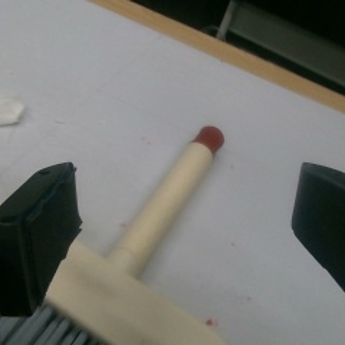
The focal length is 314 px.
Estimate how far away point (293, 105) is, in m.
0.348
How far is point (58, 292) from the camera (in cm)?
14.4
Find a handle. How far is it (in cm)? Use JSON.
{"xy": [173, 194], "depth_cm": 21.2}
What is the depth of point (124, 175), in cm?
22.4
